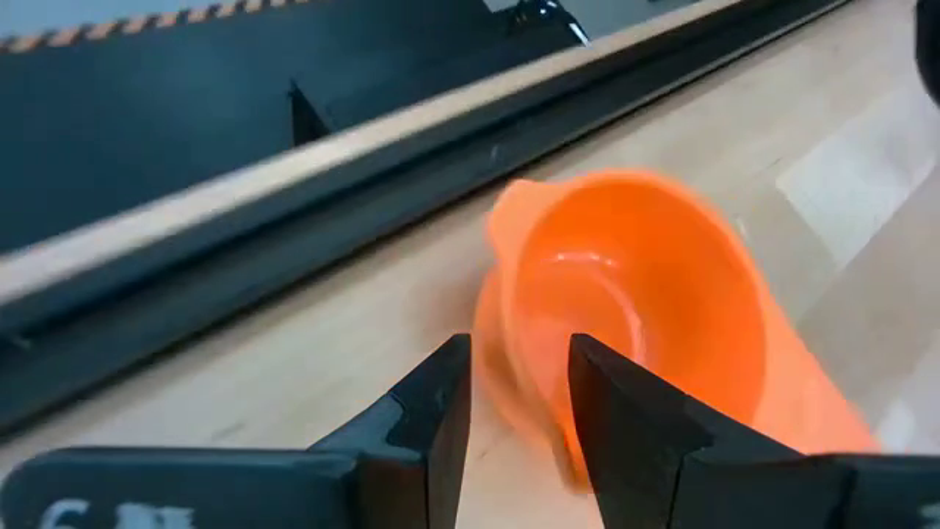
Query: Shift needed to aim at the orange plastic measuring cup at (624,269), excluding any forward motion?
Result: Right 1.4 inches, up 0.3 inches.
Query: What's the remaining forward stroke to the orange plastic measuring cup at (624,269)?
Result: 1.4 inches.
